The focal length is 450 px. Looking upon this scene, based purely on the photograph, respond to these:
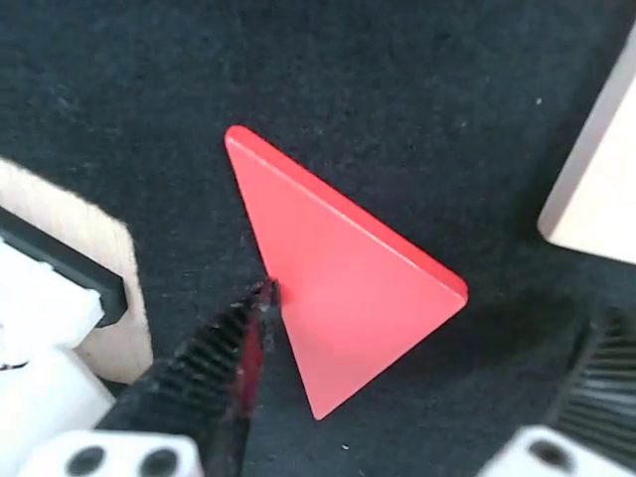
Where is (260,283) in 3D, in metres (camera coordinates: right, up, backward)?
(-0.014, -0.014, -0.122)

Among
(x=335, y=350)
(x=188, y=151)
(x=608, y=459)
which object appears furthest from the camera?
(x=335, y=350)

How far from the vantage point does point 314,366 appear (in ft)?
0.445

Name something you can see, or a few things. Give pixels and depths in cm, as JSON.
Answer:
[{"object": "tray", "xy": [597, 179], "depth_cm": 9.2}, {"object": "wooden base board", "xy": [104, 237], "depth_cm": 12.8}, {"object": "red triangle", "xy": [338, 298], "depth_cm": 12.1}]

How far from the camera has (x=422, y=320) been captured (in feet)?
0.392

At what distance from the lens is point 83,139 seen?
0.110 meters

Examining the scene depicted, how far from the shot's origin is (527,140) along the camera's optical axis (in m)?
0.099

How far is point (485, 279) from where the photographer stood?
0.119 metres

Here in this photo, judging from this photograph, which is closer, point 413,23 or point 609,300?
point 413,23

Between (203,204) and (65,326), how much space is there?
0.182ft

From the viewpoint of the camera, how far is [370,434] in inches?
6.10

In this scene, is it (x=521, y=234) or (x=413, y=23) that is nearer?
(x=413, y=23)

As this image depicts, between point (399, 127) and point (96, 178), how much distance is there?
0.076 m

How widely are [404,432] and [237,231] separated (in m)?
0.091

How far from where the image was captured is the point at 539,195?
0.345 feet

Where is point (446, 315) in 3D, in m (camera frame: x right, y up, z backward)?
(0.035, -0.022, -0.118)

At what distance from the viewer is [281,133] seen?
0.104 meters

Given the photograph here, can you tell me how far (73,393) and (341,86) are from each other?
10.6 cm
